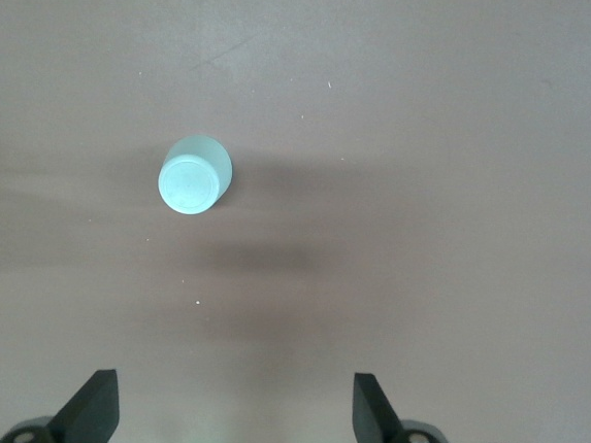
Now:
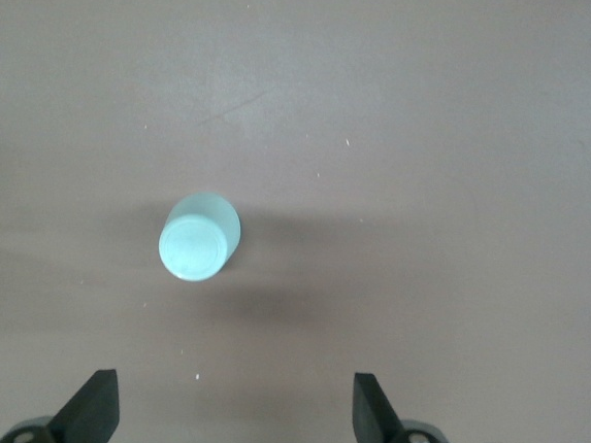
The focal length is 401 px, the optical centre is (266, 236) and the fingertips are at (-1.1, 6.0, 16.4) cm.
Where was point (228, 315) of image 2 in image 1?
[224, 248]
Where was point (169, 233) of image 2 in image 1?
[167, 172]
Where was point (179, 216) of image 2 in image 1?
[176, 157]
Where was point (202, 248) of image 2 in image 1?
[196, 185]
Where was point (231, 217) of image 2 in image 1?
[223, 158]
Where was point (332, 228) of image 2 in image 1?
[316, 167]
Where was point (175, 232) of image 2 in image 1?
[172, 171]
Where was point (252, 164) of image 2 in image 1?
[240, 107]
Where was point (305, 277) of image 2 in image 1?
[293, 213]
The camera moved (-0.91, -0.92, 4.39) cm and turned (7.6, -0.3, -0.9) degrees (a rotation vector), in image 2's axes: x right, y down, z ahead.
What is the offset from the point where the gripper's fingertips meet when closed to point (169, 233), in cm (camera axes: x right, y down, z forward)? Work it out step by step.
In image 1: (167, 172)
Lens distortion: small
Corrected for the turn = (167, 172) rotated by (-7.6, 0.3, 0.9) degrees = (171, 224)
Shift in y = 224 − 233 = -9 px, too small to triangulate
Depth by eye ≈ 32.3 cm
Right of the camera = (x − centre x) × depth / focal length = (169 − 266) × 32.3 / 401 = -7.8 cm
Down from the camera = (y − centre y) × depth / focal length = (233 − 236) × 32.3 / 401 = -0.2 cm
From the fingertips = (right, down, depth) − fingertips = (-7.8, -0.2, 32.3) − (-1.1, 6.0, 16.4) = (-6.7, -6.2, 15.9) cm
Would closing now pinch that exact spot? no
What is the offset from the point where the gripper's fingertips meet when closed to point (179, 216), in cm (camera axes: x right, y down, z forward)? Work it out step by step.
In image 1: (176, 157)
Lens distortion: small
Corrected for the turn = (176, 157) rotated by (-7.6, 0.3, 0.9) degrees = (181, 210)
Shift in y = 210 − 216 = -6 px, too small to triangulate
Depth by eye ≈ 32.8 cm
Right of the camera = (x − centre x) × depth / focal length = (179 − 266) × 32.8 / 401 = -7.1 cm
Down from the camera = (y − centre y) × depth / focal length = (216 − 236) × 32.8 / 401 = -1.6 cm
From the fingertips = (right, down, depth) − fingertips = (-7.1, -1.6, 32.8) − (-1.1, 6.0, 16.4) = (-6.0, -7.6, 16.4) cm
Would closing now pinch that exact spot? no
